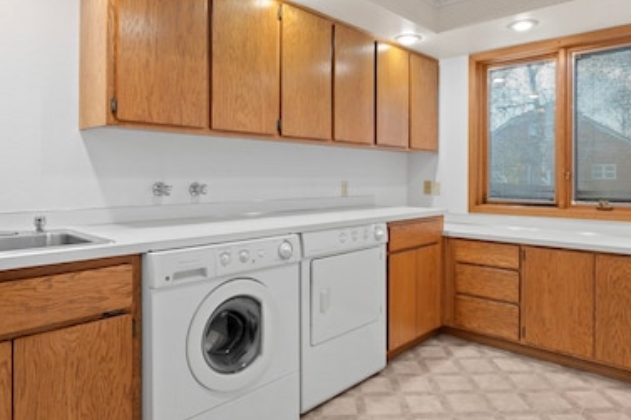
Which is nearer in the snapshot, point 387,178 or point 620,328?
point 620,328

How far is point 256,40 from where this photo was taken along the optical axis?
7.96 feet

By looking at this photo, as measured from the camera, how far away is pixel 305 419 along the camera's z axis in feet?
7.63

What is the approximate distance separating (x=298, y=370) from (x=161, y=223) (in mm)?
1000

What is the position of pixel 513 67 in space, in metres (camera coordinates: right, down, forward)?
(1.60, -1.15, 3.48)

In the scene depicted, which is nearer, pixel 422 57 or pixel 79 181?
pixel 79 181

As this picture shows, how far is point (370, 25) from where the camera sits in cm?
296

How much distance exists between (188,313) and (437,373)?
1.70m

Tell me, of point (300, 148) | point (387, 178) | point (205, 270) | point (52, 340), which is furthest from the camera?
point (387, 178)

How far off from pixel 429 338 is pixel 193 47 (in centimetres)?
254

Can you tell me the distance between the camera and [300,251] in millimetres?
2211

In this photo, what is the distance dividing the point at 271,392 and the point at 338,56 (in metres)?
2.04

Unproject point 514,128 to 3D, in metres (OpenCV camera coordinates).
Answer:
(1.60, -0.67, 3.50)

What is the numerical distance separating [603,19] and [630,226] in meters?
1.37

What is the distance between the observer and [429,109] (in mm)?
3722

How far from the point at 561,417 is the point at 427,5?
8.40 feet

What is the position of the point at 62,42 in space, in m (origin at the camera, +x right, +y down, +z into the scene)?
(-1.17, -0.79, 2.09)

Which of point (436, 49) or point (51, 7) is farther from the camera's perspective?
point (436, 49)

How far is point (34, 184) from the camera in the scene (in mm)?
2054

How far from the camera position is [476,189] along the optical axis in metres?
3.67

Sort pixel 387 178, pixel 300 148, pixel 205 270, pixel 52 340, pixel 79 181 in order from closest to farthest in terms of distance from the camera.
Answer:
1. pixel 52 340
2. pixel 205 270
3. pixel 79 181
4. pixel 300 148
5. pixel 387 178

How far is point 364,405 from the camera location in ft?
7.99

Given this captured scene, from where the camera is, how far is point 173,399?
1761mm
